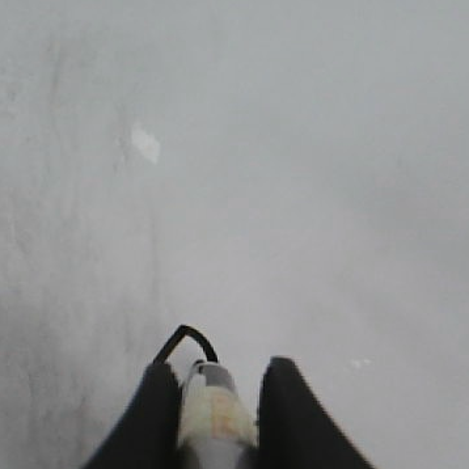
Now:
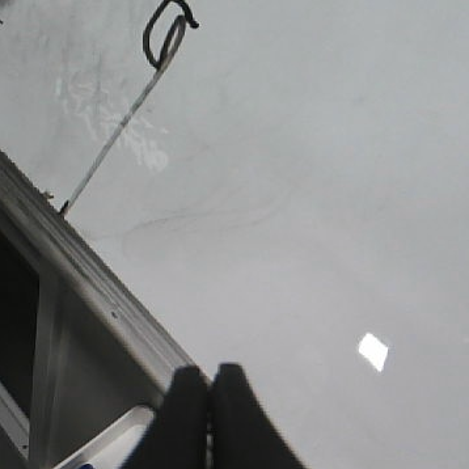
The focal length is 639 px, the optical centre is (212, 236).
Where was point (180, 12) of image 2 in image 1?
[200, 354]
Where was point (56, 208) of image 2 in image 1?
out of view
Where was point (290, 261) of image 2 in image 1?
out of view
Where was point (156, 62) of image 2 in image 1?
hidden
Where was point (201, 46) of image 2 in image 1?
hidden
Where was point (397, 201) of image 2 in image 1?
out of view
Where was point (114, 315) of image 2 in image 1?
out of view
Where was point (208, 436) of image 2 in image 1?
on the gripper
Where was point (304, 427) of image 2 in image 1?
out of view
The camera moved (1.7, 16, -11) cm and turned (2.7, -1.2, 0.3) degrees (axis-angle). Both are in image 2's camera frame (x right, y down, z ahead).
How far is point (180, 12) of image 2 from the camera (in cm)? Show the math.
Same point in image 1: (200, 354)
Lens distortion: small
Without the rotation = (200, 354) rotated by (-2.7, 1.2, -0.3) degrees = (214, 385)
Shift in y = 385 - 12 = 373 px
Pixels from centre = 385 - 236 = 149 px
Depth = (focal length * move down - pixels from centre * move ahead) / shift = (639 * 16 - 149 * (-11)) / 373 = (10224 - (-1639)) / 373 = 11863 / 373 = 31.8 cm
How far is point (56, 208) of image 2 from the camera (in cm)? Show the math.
Same point in image 1: out of view, so can't triangulate
Estimated depth ~ 32.5 cm
